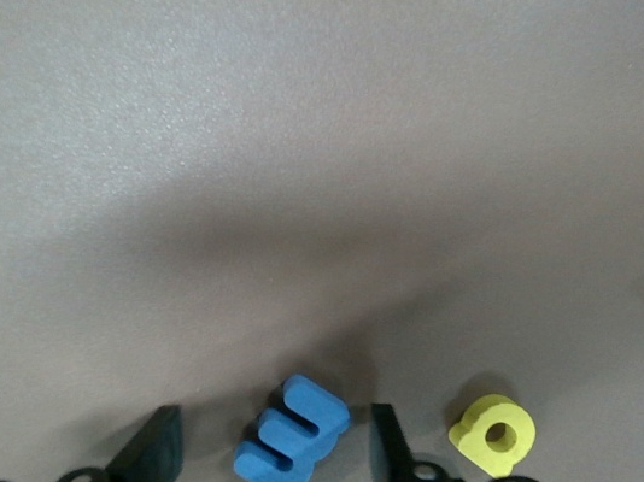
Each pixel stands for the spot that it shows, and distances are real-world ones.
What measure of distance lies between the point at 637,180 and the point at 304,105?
4.57 inches

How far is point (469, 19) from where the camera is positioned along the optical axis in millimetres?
145

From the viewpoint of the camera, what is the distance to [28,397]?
138mm

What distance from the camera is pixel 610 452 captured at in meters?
0.18

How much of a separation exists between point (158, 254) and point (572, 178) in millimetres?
136

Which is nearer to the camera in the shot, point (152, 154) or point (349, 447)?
point (152, 154)

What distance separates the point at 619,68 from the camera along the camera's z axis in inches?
6.12

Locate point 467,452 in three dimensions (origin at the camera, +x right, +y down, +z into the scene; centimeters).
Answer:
(4.9, 7.2, 15.8)

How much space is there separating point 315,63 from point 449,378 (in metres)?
0.11

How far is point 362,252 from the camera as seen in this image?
0.15m

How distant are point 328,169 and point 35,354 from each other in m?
0.11

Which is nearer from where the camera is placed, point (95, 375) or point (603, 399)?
point (95, 375)

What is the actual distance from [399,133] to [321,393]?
85 mm

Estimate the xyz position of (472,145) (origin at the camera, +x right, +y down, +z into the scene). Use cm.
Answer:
(4.8, -3.0, 15.1)

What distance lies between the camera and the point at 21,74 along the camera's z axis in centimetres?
12.7

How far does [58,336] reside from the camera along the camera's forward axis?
0.14 meters

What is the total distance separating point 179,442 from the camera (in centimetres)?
14.8

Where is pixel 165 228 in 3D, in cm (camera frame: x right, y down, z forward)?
(-4.7, -0.4, 13.9)

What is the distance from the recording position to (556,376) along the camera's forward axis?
0.17 metres

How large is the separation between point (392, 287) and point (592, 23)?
10.5cm

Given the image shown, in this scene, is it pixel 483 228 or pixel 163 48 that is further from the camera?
pixel 483 228
